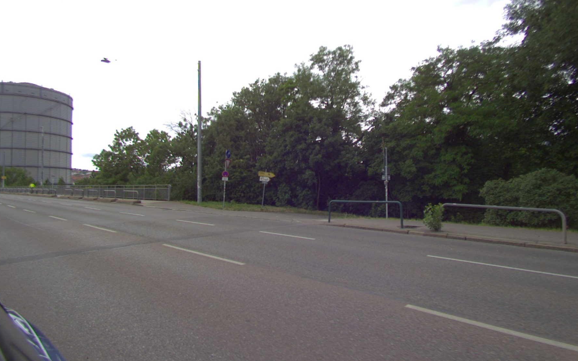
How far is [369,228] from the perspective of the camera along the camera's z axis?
11.1 metres

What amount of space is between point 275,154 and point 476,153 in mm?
14075

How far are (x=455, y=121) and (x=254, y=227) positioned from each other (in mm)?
14369

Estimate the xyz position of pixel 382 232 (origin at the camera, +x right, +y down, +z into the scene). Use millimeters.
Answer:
(3076, 1649, 10625)

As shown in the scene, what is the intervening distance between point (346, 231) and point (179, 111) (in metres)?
26.8

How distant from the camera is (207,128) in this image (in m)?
31.4

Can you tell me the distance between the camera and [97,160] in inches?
1657

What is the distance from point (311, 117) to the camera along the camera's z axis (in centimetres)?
2432

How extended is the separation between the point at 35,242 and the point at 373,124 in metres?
22.1

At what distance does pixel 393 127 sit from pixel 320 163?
6.31 m

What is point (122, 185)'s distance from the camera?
37.8 m

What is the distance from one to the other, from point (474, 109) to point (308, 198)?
12.8 m

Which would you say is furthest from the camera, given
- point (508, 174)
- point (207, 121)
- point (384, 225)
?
point (207, 121)

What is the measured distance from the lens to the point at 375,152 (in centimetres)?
2511

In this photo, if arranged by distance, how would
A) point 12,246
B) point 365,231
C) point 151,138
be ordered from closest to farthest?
point 12,246 → point 365,231 → point 151,138

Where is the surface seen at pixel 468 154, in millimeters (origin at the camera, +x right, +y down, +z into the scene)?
(11480, -1585, 20523)

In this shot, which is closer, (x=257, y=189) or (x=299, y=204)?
(x=299, y=204)

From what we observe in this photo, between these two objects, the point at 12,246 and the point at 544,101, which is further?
the point at 544,101

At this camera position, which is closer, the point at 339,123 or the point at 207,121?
the point at 339,123

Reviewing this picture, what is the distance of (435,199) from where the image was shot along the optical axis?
2383cm

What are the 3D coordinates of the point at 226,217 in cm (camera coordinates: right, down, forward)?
(-307, 177, 1609)

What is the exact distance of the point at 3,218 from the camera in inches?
603

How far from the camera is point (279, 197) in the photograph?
26.8 meters
